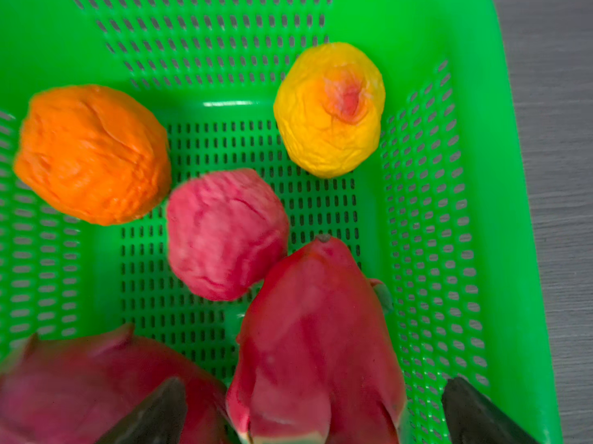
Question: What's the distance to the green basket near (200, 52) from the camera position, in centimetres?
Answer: The estimated depth of the green basket from the camera is 16.9 centimetres.

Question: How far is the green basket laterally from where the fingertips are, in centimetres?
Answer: Centering the tool tip on the green basket calls for a sideways translation of 7.7 centimetres left.

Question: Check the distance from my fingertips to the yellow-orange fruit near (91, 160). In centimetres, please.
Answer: Measured from the fingertips, the yellow-orange fruit near (91, 160) is 14.7 centimetres away.

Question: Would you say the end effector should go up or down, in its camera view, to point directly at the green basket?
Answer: Judging by the wrist camera, the tool tip reaches alignment with the green basket by moving up.

